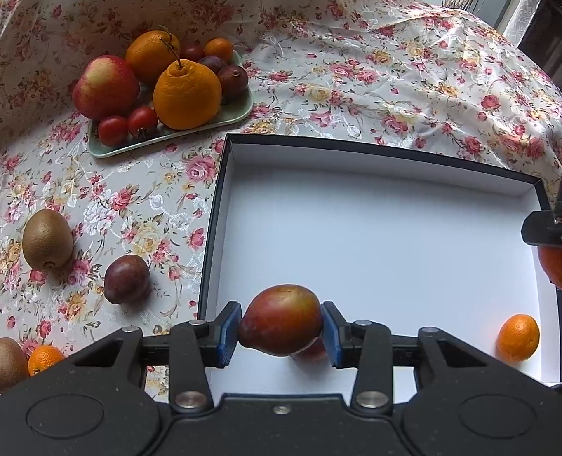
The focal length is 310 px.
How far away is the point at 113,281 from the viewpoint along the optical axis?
201 millimetres

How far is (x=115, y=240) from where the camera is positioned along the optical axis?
24.3cm

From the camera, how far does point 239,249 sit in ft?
0.78

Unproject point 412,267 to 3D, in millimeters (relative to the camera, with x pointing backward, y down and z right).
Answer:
(-236, 32, 108)

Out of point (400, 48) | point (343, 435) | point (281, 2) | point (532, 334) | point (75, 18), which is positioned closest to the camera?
point (343, 435)

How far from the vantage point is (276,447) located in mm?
46

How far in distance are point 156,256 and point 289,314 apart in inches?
6.04

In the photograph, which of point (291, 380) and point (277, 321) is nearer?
point (277, 321)

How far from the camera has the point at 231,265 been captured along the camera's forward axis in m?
0.23

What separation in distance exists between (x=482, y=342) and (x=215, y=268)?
0.23 metres

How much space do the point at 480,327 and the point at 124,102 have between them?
40.3 cm

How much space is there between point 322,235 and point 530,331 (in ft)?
0.66

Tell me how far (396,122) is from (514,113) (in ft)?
0.54

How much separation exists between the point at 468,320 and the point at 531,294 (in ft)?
0.30

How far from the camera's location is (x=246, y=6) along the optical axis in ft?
1.03

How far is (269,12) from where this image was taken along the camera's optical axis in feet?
1.13

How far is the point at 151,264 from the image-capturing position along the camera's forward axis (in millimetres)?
235

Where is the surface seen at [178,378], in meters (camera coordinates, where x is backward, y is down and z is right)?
(-0.067, 0.037, -0.026)

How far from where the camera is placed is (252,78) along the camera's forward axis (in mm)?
333

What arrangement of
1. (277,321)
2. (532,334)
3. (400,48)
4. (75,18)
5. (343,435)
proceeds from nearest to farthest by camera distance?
(343,435), (277,321), (532,334), (75,18), (400,48)

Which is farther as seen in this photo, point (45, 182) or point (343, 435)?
point (45, 182)

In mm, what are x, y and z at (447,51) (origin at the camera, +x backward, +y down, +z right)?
(-336, -252, 235)

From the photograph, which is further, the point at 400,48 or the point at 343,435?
the point at 400,48
